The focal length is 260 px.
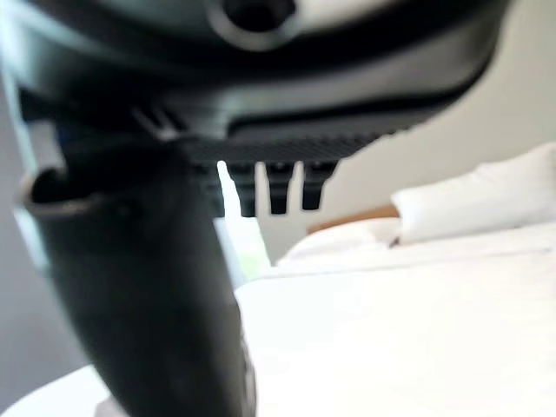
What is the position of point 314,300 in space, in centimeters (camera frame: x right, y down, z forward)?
(11.6, 26.2, 82.9)

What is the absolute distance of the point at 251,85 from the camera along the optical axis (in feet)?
0.178

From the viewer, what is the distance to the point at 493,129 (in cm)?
107.7

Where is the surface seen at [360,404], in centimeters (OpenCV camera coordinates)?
(13.5, 30.5, 42.8)

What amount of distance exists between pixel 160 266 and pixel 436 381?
1.715 feet

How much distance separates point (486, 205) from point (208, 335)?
1194 millimetres

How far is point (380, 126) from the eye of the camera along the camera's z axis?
6.8cm

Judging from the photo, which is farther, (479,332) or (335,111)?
(479,332)

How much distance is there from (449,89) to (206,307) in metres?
0.086

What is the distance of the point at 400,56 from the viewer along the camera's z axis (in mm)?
52

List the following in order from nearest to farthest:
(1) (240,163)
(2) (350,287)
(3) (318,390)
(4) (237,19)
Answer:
(4) (237,19) → (1) (240,163) → (3) (318,390) → (2) (350,287)

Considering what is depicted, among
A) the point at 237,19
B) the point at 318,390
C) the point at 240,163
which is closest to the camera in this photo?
the point at 237,19

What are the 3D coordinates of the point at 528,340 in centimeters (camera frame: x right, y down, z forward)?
(42.3, 20.8, 43.6)

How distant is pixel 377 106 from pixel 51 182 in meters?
0.073

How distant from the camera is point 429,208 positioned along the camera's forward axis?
1.057 m

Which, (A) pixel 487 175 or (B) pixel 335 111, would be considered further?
(A) pixel 487 175

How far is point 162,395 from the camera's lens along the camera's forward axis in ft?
0.251

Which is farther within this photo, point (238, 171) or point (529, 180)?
point (529, 180)

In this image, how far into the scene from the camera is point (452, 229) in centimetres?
100.8

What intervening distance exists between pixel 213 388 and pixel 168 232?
5.7 centimetres

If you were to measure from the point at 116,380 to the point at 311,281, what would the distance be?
934 mm

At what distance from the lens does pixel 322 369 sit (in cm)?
53.2

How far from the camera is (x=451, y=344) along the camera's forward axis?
487mm
